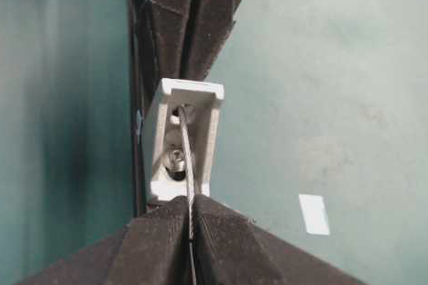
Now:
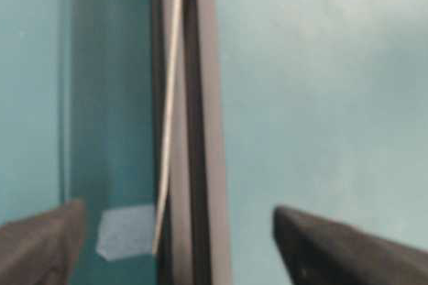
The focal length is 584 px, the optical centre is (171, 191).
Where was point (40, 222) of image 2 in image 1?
on the gripper
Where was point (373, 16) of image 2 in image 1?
[403, 266]
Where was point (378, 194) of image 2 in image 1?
out of view
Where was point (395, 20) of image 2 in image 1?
out of view
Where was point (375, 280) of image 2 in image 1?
on the gripper
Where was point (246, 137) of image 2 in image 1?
out of view
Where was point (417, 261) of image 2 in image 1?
on the gripper
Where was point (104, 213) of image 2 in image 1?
out of view
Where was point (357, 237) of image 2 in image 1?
on the gripper
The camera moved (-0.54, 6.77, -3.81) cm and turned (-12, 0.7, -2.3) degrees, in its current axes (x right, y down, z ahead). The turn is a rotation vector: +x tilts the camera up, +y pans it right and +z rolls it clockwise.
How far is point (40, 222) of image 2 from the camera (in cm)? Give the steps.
Match in image 1: it moves with the camera, so can't triangulate
Estimated depth ~ 13.6 cm
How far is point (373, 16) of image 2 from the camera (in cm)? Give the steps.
Match in image 1: (403, 266)
Lens distortion: small
With the camera's turn undone = (403, 266) rotated by (12, -0.7, 2.3) degrees = (393, 152)
Disparity in y = 152 - 16 = 136 px
Pixels from centre = 152 - 191 = -39 px
Depth = (focal length * move down - pixels from centre * move ahead) / disparity = (584 * 6.77 - (-39) * (-3.81)) / 136 = (3953.68 - 148.59) / 136 = 3805.09 / 136 = 28.0 cm
